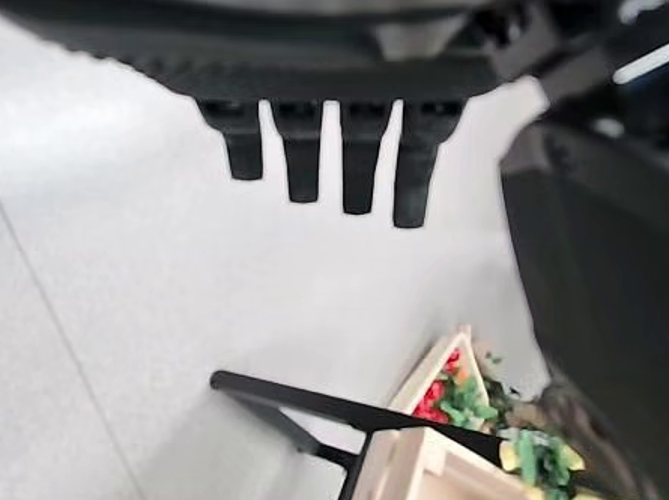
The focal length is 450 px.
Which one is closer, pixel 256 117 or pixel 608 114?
pixel 608 114

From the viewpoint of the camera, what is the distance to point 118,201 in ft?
1.984

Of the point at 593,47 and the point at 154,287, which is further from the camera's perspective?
the point at 154,287

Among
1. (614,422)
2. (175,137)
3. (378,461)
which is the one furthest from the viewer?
(175,137)

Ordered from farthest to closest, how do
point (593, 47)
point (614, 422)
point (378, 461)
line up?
point (378, 461), point (614, 422), point (593, 47)

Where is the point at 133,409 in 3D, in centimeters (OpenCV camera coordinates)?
(-26.8, 21.1, 60.6)

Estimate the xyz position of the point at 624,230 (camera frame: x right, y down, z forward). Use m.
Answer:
(0.044, -0.003, 0.070)

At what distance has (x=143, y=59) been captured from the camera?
6.3 cm

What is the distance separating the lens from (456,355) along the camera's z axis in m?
1.375

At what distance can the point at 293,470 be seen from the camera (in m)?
0.851

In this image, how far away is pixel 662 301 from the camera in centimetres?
7.0

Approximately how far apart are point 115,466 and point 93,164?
390mm

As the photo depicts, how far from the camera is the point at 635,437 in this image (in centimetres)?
8.6

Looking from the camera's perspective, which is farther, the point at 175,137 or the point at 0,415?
the point at 175,137

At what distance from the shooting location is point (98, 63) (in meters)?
0.592

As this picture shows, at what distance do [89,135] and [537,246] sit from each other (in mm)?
625

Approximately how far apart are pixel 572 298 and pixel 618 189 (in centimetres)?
2.4

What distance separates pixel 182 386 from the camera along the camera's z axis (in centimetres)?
67.0

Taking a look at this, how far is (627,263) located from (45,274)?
1.967 ft

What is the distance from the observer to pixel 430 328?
1364 millimetres

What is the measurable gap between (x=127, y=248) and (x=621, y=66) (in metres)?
0.636

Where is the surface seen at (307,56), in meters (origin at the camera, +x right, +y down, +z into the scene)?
(-0.004, -0.027, 0.062)

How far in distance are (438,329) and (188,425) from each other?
0.906 m
